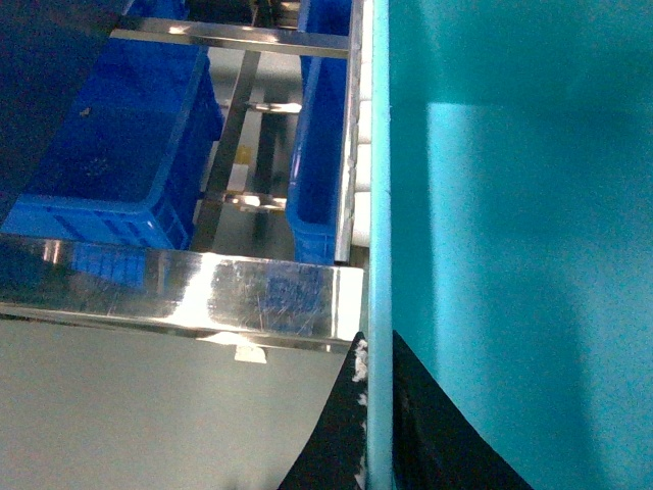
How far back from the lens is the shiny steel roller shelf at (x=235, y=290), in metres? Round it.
Roughly 0.20 metres from the viewpoint.
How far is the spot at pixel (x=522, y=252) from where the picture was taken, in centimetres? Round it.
The camera is 18 centimetres from the spot at pixel (x=522, y=252).
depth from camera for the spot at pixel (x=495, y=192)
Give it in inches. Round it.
Approximately 8 inches.
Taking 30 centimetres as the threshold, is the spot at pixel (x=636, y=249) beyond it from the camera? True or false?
False.
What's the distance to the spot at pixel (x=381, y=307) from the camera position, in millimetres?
Approximately 80 millimetres.
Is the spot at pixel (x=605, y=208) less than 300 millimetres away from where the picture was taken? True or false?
True.
